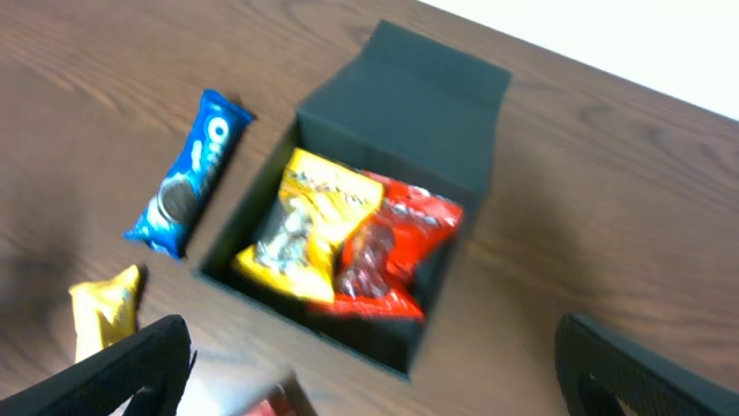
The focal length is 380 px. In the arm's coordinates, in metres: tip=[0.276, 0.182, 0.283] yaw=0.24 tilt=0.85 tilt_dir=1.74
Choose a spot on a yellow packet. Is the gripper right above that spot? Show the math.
Yellow packet: at (329, 195)
Spot straight below the gripper: (344, 365)
Offset right in the picture: about -0.019 m
Offset up in the picture: about 0.153 m
Picture right, in the arm's axes = (cos(yaw), sin(yaw)) = (cos(0.24), sin(0.24)) = (0.971, 0.238)
Picture up, in the arm's axes = (-sin(yaw), cos(yaw)) = (-0.238, 0.971)
Move = offset right * picture right + offset up * picture up = -0.019 * (0.971, 0.238) + 0.153 * (-0.238, 0.971) = (-0.055, 0.144) m
Goal = tip + move = (0.276, 0.182) + (-0.055, 0.144) = (0.221, 0.326) m
Length of the move = sqrt((-0.055)^2 + 0.144^2) = 0.154 m
Lined up (within 0.02 m)? 0.154 >= 0.02, so no
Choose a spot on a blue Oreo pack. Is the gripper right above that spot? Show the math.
Blue Oreo pack: at (163, 229)
Spot straight below the gripper: (344, 365)
Offset right in the picture: about -0.178 m
Offset up in the picture: about 0.118 m
Picture right, in the arm's axes = (cos(yaw), sin(yaw)) = (cos(0.24), sin(0.24)) = (0.971, 0.238)
Picture up, in the arm's axes = (-sin(yaw), cos(yaw)) = (-0.238, 0.971)
Move = offset right * picture right + offset up * picture up = -0.178 * (0.971, 0.238) + 0.118 * (-0.238, 0.971) = (-0.201, 0.072) m
Goal = tip + move = (0.276, 0.182) + (-0.201, 0.072) = (0.075, 0.254) m
Length of the move = sqrt((-0.201)^2 + 0.072^2) = 0.214 m
Lined up (within 0.02 m)? 0.214 >= 0.02, so no
